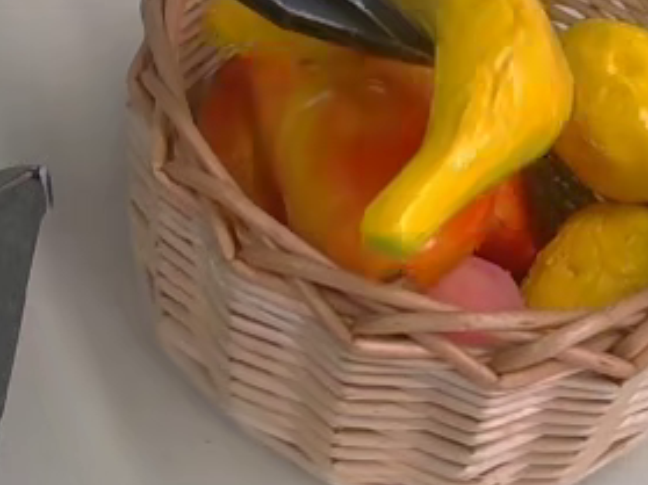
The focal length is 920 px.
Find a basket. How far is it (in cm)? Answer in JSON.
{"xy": [335, 365], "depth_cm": 21.5}
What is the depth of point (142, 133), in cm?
25.1
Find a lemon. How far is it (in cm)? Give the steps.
Pixel: (644, 119)
Opposite edges: (633, 199), (644, 28)
Span in the image = √((644 - 633)² + (199 - 28)²) = 171 px
Real span ≈ 5.3 cm
Depth = focal length · real span / span in the image = 920 · 5.3 / 171 = 28.5 cm
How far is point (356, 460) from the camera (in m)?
0.249
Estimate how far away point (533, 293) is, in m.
0.268
